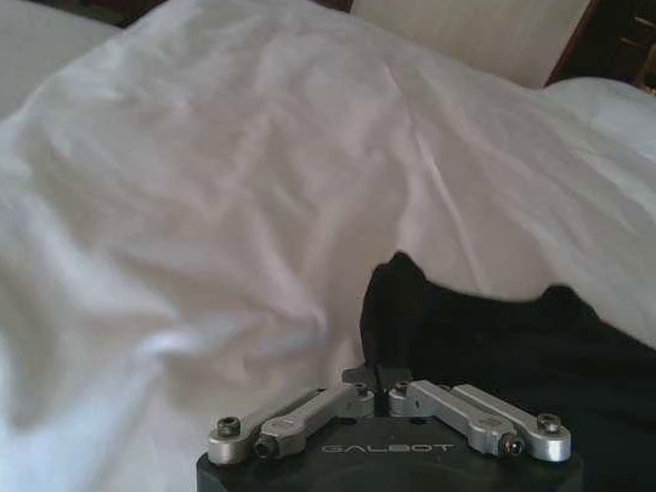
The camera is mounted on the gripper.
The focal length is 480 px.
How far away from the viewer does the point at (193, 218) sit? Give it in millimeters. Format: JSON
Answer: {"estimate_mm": 327}
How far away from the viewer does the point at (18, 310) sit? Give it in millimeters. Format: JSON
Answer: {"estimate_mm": 224}
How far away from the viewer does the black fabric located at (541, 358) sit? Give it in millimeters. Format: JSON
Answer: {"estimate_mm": 294}
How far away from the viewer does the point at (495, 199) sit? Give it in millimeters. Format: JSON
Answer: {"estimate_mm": 531}
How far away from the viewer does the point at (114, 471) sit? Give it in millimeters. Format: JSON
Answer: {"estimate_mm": 184}
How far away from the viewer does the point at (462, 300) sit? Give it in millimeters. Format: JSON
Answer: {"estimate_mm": 307}
